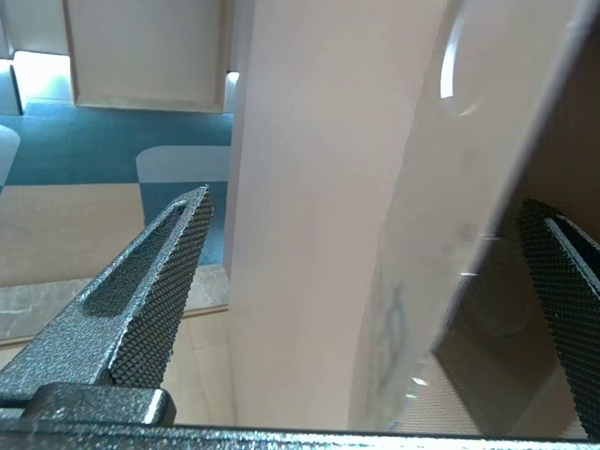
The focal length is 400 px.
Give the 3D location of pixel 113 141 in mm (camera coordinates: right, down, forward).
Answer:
(-997, -448, 2242)

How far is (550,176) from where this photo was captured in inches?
4.91

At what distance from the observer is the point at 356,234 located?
0.958ft

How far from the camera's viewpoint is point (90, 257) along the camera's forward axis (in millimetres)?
1444

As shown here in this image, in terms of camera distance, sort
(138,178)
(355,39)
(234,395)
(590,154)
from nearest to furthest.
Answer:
(590,154)
(355,39)
(234,395)
(138,178)

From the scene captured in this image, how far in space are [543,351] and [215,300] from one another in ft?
4.268

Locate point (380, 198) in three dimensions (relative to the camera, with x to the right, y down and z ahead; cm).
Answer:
(5.2, -1.7, 25.7)

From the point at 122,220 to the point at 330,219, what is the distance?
4.868 feet

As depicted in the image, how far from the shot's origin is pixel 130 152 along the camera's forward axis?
7.069 feet

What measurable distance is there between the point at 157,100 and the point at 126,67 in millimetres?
258

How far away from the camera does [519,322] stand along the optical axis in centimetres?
13.9

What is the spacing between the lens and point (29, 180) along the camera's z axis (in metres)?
1.800

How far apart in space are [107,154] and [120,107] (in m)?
0.694

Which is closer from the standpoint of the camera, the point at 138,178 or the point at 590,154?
the point at 590,154

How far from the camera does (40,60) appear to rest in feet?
7.976

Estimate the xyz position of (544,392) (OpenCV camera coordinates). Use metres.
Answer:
(0.082, 0.056, 0.129)

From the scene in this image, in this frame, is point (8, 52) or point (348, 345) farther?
point (8, 52)

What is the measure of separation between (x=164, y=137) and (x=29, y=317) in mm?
1406

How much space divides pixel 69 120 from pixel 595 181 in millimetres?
2721

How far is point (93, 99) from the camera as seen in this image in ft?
8.426

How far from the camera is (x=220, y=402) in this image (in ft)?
3.535

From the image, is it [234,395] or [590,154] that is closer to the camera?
[590,154]

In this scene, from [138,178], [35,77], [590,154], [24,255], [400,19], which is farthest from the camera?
[35,77]
